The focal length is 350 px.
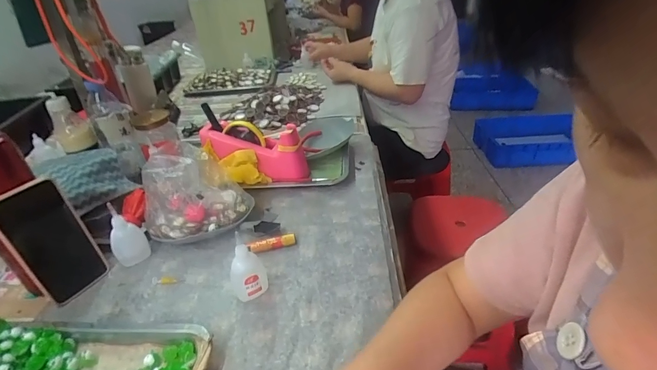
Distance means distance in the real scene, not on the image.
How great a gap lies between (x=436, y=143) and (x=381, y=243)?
704 millimetres

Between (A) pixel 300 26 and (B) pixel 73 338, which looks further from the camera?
(A) pixel 300 26

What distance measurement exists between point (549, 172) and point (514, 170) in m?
0.161

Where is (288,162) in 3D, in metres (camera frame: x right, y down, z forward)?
(-0.076, -0.042, 0.663)

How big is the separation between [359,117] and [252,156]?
1.243ft

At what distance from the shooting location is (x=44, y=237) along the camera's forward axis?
0.605 metres

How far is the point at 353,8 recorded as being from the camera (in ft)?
5.717

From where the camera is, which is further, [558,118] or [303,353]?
[558,118]

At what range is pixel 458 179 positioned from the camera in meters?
1.876

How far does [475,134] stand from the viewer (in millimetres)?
2148

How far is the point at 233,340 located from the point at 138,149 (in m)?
0.447

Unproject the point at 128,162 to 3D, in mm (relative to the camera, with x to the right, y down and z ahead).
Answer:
(-379, -42, 665)

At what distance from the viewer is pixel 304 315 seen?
429mm

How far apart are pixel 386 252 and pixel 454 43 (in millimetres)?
802

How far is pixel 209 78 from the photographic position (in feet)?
3.749

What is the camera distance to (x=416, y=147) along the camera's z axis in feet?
3.612

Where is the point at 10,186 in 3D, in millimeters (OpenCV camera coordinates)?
(-378, 2, 417)

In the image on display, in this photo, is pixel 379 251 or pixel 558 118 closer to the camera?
pixel 379 251

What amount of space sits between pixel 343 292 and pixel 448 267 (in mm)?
136

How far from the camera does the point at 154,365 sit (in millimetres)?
375

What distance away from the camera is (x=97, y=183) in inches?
22.73

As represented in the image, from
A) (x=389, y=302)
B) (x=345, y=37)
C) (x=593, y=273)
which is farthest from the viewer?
(x=345, y=37)

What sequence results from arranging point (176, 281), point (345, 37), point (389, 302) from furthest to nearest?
point (345, 37)
point (176, 281)
point (389, 302)
